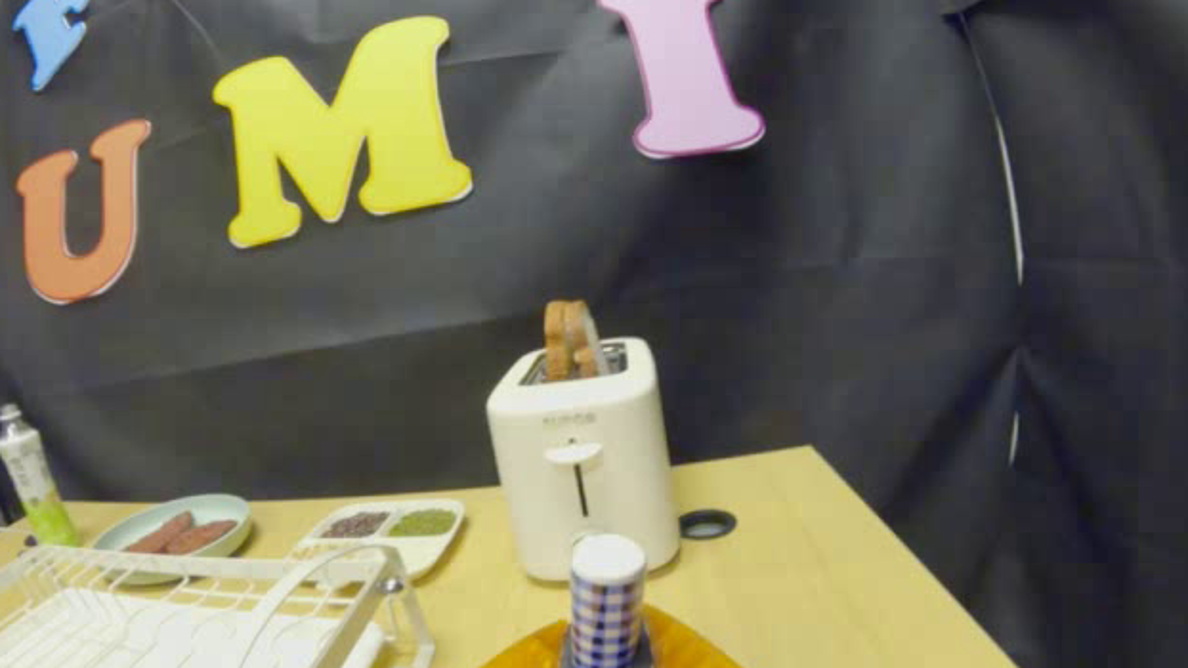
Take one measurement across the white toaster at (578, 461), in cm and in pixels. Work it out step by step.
Actual span ≈ 12.6 cm
Edge pixels: (498, 475), (668, 447)
Apparent span = sqrt((668 - 498)^2 + (475 - 447)^2) = 172 px
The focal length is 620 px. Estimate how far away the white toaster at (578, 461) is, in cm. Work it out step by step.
Distance = focal length * actual span / apparent span = 620 * 12.6 / 172 = 45.4 cm
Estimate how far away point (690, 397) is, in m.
0.800
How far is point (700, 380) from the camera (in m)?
0.796
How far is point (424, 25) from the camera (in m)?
0.678
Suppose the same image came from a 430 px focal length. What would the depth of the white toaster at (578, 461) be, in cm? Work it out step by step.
Distance = focal length * actual span / apparent span = 430 * 12.6 / 172 = 31.5 cm
